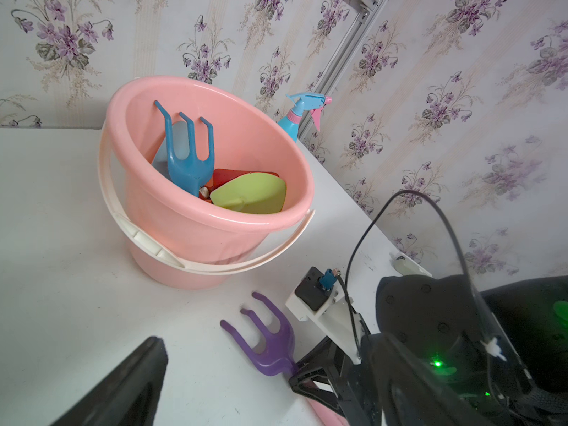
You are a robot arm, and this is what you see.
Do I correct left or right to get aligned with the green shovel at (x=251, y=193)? left
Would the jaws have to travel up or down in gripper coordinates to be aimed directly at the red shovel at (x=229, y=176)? down
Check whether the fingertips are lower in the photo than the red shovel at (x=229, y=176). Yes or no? Yes.
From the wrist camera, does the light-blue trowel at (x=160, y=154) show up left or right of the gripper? left
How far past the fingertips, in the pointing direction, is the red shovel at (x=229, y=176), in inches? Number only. 10.0
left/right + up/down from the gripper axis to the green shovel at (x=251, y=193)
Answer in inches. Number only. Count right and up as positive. [-1.0, -1.4]
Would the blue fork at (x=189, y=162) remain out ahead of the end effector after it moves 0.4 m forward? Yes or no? No.
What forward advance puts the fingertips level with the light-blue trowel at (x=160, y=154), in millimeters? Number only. 219
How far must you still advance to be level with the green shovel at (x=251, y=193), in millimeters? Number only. 226
